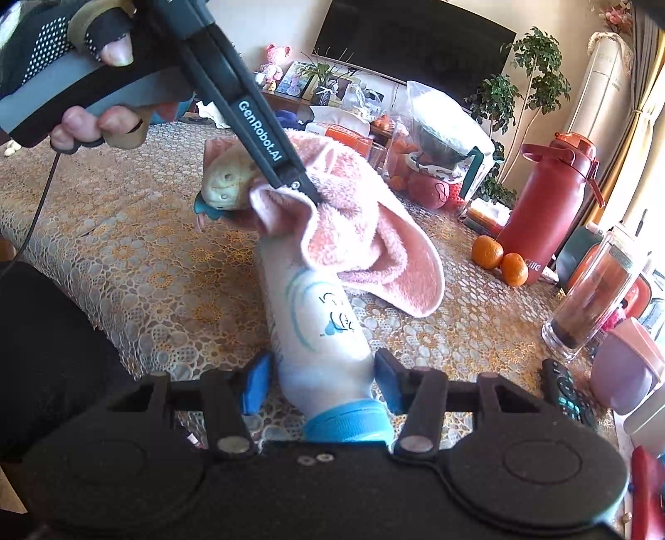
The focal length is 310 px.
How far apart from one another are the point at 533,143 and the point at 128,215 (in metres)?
1.927

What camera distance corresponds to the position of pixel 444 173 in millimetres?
501

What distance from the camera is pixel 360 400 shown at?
114 mm

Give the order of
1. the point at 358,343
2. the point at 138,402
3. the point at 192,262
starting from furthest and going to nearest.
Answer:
the point at 192,262, the point at 358,343, the point at 138,402

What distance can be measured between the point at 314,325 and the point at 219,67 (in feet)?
0.397

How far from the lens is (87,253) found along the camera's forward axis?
19.1 centimetres

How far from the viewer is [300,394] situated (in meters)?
0.121

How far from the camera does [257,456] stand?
54 mm

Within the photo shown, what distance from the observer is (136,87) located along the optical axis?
114mm

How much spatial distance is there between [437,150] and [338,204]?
425mm

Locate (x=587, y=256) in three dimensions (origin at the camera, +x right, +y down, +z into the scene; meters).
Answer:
(0.436, -0.046, 0.380)

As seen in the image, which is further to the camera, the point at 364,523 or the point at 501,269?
the point at 501,269

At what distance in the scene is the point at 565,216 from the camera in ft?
1.190

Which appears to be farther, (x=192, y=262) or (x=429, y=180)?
(x=429, y=180)

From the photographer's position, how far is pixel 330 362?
12.3cm

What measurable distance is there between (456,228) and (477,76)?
151.6cm

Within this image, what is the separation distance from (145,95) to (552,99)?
1.912 m

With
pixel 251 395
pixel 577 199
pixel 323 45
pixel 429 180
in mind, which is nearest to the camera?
pixel 251 395

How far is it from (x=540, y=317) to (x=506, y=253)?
0.391 ft

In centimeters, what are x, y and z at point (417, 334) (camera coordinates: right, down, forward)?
(7.5, 4.1, 24.7)

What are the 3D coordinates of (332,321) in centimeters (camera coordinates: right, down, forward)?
(0.2, 1.6, 13.5)

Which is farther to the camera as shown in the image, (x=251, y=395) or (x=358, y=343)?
(x=358, y=343)

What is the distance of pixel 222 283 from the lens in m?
0.220
